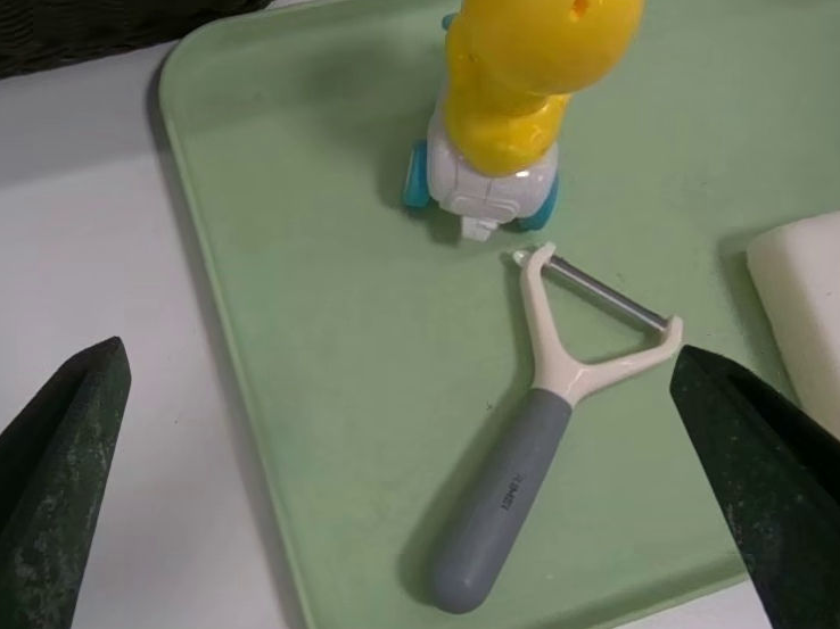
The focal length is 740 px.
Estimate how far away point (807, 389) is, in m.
0.28
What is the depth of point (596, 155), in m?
0.31
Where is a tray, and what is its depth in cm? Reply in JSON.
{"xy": [810, 94], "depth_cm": 32.6}
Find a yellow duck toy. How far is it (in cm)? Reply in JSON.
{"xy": [542, 26], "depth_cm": 19.9}
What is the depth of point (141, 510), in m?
0.26
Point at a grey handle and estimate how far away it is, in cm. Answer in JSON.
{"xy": [486, 524], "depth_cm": 24.6}
